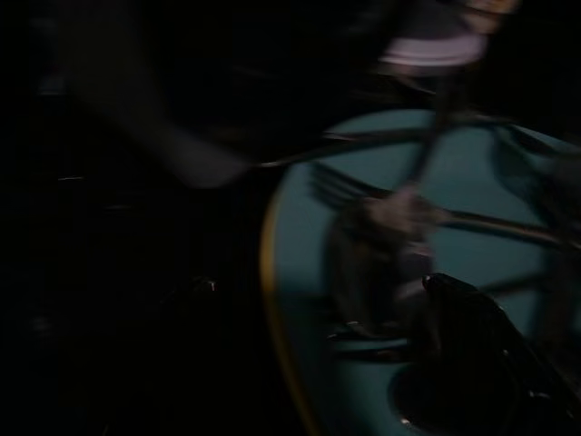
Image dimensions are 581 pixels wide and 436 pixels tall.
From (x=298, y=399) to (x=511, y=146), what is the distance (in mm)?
169

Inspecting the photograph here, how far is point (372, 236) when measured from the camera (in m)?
0.128

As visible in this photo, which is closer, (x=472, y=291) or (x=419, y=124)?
(x=472, y=291)

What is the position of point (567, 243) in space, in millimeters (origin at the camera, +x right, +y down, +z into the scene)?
(118, 11, 158)

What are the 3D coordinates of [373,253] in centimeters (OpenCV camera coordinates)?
(2.7, 1.2, 12.4)

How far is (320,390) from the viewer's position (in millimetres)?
97

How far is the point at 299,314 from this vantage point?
0.108 meters

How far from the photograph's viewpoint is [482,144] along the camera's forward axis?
18.5 centimetres

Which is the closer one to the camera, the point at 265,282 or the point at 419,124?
the point at 265,282

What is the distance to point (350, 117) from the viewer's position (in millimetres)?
218

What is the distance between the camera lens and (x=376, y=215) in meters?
0.133

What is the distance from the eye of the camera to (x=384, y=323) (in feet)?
0.367

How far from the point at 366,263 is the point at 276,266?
30 millimetres

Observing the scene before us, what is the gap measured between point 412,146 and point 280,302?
103 millimetres

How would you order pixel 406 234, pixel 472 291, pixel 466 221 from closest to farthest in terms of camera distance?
pixel 472 291 → pixel 406 234 → pixel 466 221

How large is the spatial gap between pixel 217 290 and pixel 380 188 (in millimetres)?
84

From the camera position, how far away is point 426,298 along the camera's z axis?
108mm

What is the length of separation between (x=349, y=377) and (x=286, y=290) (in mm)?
30

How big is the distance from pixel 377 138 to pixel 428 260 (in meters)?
0.065

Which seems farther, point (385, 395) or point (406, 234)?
point (406, 234)

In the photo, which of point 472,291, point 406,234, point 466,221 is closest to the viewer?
point 472,291

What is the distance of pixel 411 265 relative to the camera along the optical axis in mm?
120

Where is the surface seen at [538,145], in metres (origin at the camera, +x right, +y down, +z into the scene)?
(0.127, -0.038, 0.191)
